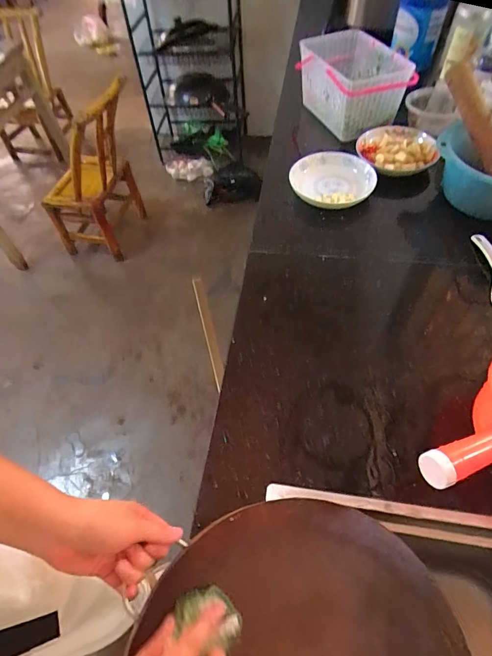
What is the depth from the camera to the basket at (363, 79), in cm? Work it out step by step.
Edges: (295, 68), (415, 68)
Actual size across the view: about 29.1 cm
Size in pixels = 415 - 295 = 120 px
Focal length: about 380 px
Depth = focal length * actual size / size in pixels = 380 * 29.1 / 120 = 92.2 cm
